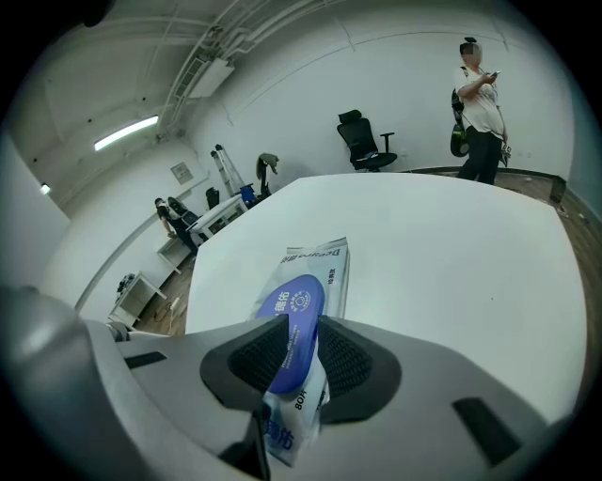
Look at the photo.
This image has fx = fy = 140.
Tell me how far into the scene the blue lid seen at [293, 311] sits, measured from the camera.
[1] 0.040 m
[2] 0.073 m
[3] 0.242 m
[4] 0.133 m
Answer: [4] 0.133 m
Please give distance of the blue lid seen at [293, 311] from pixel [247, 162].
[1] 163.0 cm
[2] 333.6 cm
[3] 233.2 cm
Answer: [2] 333.6 cm
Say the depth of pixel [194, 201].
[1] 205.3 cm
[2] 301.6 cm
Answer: [2] 301.6 cm
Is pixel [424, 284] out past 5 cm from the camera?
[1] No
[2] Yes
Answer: [2] Yes
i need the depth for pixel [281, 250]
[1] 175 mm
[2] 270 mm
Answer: [2] 270 mm
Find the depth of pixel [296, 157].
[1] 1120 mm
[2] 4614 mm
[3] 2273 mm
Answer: [3] 2273 mm
